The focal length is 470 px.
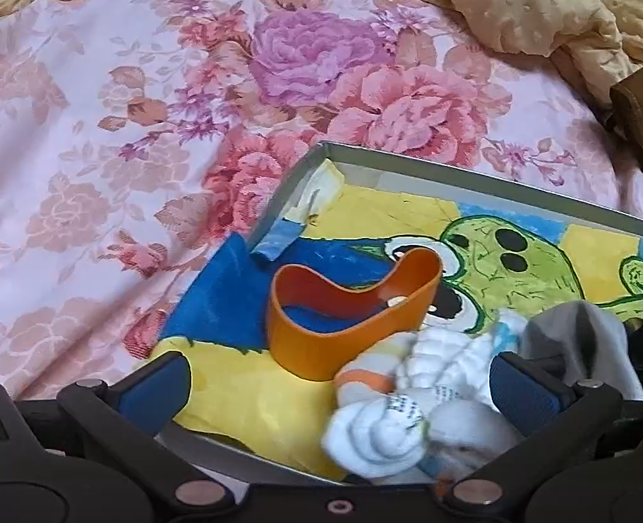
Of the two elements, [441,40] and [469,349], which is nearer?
[469,349]

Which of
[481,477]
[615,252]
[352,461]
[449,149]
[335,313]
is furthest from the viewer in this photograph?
[449,149]

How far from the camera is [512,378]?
0.394ft

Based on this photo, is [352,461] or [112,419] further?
[352,461]

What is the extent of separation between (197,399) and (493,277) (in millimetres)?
209

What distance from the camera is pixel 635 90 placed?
358 millimetres

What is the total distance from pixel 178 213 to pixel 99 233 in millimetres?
51

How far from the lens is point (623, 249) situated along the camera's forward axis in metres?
0.32

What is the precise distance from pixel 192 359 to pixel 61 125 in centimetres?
22.4

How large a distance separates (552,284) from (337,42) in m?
0.29

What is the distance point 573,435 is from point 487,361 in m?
0.11

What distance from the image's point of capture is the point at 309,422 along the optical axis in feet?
0.60

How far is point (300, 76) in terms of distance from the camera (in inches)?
15.38

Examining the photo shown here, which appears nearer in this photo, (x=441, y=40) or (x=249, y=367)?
(x=249, y=367)

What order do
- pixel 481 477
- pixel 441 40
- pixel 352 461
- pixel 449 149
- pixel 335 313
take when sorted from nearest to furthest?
1. pixel 481 477
2. pixel 352 461
3. pixel 335 313
4. pixel 449 149
5. pixel 441 40

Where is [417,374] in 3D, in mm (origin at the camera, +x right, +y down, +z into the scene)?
(36, 43, 174)

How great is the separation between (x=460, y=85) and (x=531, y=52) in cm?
9.3

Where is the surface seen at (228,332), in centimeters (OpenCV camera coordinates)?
(-4.4, 3.3, 22.0)

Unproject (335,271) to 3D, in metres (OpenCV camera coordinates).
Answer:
(0.008, 0.006, 0.291)

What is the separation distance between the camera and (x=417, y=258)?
24.6 centimetres

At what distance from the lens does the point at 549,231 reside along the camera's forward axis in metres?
0.33

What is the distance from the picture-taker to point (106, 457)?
0.233 ft

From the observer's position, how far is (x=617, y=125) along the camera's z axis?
43.1cm
